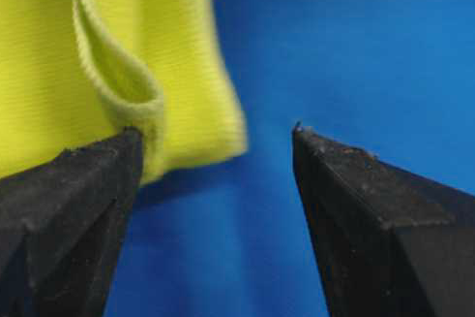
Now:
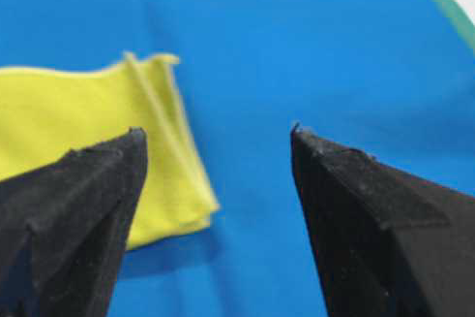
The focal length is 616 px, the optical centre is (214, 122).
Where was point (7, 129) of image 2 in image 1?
out of view
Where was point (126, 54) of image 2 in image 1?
out of view
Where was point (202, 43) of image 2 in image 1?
out of view
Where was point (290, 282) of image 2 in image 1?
hidden
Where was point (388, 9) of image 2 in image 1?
out of view
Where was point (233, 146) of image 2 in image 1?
out of view
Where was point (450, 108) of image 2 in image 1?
out of view
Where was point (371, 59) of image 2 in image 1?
out of view
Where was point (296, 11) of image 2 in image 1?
out of view
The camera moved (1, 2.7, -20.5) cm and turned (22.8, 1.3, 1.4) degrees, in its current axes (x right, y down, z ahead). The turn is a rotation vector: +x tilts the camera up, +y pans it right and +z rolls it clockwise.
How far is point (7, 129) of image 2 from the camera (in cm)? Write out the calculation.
Same point in image 1: out of view, so can't triangulate
Depth ≈ 42.7 cm
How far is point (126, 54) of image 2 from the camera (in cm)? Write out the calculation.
Same point in image 1: out of view, so can't triangulate
Depth ≈ 47.9 cm
